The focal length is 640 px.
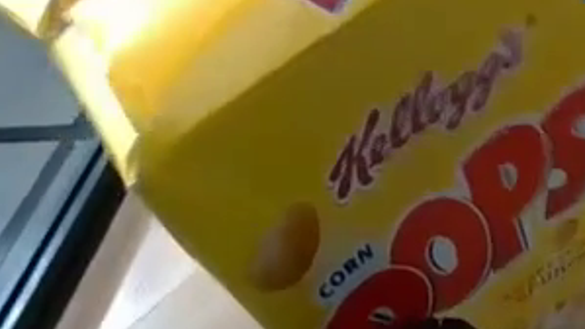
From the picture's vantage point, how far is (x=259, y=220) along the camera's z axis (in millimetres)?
81

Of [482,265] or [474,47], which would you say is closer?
[474,47]

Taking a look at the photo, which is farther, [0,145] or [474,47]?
[0,145]

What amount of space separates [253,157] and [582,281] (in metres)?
0.085

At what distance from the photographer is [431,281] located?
10.2cm

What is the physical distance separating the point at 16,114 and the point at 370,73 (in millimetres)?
2430

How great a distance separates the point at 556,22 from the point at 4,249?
195.7 centimetres

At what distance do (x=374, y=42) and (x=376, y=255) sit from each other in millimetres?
32

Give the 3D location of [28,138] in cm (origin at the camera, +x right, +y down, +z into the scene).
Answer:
(-83.4, -7.6, 219.5)

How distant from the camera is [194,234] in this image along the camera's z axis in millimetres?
78

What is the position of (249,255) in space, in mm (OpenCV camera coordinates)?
(-5, 12, 83)

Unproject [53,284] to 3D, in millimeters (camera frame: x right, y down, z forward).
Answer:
(-109, 56, 307)

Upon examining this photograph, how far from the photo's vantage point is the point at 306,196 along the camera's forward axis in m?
0.083

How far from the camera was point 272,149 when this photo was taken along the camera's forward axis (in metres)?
0.078

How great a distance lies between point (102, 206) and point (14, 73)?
7.839 feet

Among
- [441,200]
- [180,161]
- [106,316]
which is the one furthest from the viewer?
[106,316]

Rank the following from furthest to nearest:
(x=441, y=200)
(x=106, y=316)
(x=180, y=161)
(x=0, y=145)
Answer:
1. (x=0, y=145)
2. (x=106, y=316)
3. (x=441, y=200)
4. (x=180, y=161)

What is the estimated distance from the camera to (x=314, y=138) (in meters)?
0.079

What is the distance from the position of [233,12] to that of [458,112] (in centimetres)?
3.3

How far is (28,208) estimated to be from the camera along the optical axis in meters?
1.929

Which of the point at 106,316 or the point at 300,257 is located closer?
the point at 300,257

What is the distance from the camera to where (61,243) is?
31.8 cm

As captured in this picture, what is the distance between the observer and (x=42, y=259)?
0.316m
